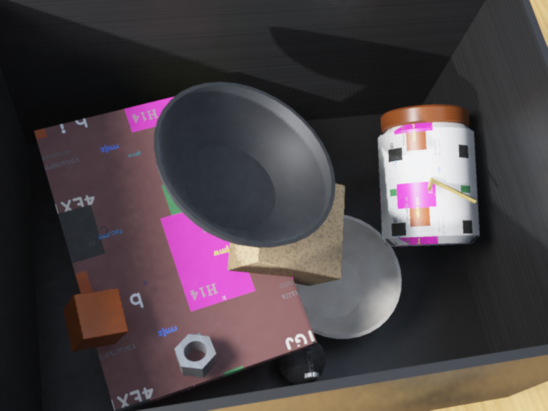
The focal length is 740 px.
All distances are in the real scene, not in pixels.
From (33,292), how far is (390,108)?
1.258 ft

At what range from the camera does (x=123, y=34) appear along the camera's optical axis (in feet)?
1.843

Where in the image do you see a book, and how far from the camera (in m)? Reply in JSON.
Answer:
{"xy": [158, 263], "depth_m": 0.553}

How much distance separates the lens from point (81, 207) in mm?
558

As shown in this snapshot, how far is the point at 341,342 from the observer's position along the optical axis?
2.134ft

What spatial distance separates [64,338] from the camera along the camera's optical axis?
61.9cm

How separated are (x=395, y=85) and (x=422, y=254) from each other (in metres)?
0.163

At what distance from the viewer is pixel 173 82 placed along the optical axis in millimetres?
634

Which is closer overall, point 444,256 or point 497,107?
point 497,107

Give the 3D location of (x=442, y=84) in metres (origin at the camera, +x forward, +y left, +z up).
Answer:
(0.700, -0.160, 0.115)

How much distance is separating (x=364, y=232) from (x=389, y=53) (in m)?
0.161

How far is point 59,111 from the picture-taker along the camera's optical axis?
64.3 cm

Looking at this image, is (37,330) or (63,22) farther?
(37,330)

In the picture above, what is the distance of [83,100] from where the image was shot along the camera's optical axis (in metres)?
0.634

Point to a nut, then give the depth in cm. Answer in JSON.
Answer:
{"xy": [192, 346], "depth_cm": 52.7}

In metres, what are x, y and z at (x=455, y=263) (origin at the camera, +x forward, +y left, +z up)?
(0.697, -0.171, -0.055)

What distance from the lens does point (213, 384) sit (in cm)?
62.1

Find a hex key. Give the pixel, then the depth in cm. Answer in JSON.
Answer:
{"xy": [449, 189], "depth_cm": 59.3}

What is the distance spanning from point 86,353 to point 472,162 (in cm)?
35.8

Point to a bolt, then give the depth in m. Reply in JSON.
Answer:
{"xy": [310, 366], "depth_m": 0.594}

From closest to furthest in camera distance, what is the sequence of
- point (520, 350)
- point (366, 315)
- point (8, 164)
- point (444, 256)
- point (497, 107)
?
point (520, 350), point (8, 164), point (497, 107), point (366, 315), point (444, 256)
